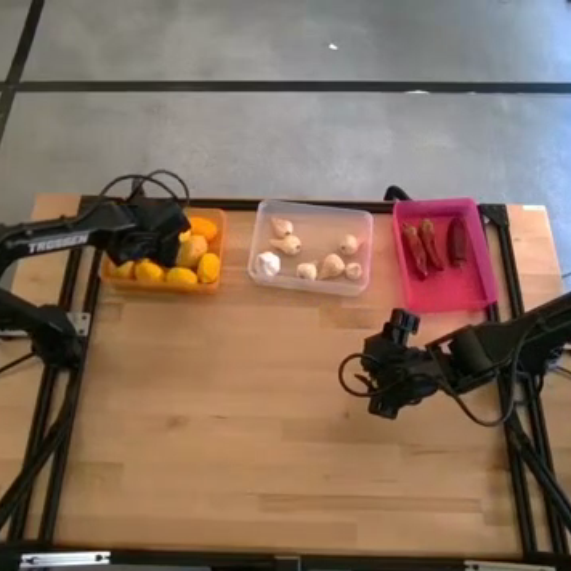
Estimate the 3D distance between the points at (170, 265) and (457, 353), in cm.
57.1
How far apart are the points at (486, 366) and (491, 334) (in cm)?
4.5
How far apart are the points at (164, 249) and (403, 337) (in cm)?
48.4
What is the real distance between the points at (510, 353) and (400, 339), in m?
0.21
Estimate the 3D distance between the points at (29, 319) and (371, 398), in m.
0.58
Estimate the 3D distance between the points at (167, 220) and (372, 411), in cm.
47.1
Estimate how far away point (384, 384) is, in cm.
74.0
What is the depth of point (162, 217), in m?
0.88
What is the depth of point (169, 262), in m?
1.01
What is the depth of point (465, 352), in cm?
70.3
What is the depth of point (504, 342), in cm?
69.1
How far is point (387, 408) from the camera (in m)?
0.83
